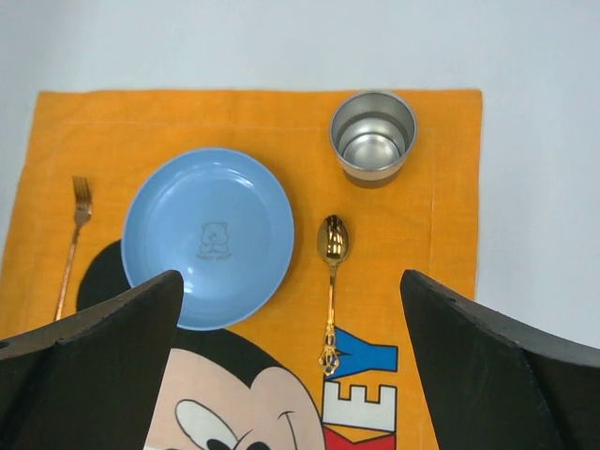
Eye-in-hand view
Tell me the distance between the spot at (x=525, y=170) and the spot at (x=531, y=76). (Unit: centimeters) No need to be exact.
11 centimeters.
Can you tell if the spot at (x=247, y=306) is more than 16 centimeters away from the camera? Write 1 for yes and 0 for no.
1
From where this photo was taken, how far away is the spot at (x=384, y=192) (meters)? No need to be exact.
0.40 meters.
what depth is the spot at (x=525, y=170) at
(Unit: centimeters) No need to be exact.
38 centimeters.
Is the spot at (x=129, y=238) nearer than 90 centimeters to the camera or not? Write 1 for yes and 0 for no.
1
